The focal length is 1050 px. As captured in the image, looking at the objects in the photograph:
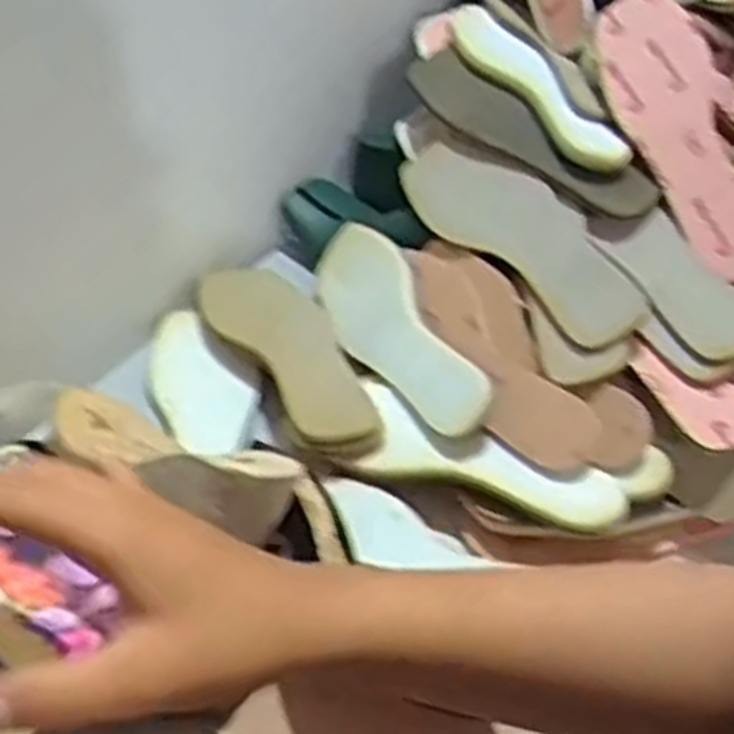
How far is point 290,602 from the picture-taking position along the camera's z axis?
0.35m

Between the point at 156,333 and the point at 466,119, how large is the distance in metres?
0.31

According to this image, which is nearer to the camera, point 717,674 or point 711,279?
point 717,674

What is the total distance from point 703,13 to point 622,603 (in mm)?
549

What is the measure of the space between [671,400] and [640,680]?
0.35 metres

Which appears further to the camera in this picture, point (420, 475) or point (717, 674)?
point (420, 475)

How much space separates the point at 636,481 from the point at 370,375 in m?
0.21

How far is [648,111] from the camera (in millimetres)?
765

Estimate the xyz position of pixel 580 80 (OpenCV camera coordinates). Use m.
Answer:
(0.168, -0.225, 0.812)

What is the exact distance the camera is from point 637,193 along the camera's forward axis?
75.9 cm

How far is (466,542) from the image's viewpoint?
72.5 centimetres

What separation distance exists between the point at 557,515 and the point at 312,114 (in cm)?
44.8

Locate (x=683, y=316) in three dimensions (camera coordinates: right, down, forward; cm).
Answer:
(21.9, -3.5, 71.7)

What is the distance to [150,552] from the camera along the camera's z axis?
34.3 centimetres

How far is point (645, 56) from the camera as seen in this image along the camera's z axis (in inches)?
29.92

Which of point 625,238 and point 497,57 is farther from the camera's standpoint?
point 497,57

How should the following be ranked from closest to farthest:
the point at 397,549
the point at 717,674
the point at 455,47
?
the point at 717,674, the point at 397,549, the point at 455,47

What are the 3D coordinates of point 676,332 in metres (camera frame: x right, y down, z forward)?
(0.214, -0.024, 0.719)

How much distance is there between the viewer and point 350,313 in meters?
0.83

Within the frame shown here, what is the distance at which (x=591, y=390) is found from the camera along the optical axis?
70.0cm

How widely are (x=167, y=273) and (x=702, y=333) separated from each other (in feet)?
1.35

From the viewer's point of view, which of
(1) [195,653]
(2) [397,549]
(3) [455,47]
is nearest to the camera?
(1) [195,653]

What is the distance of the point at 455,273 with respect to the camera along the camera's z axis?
0.79 meters
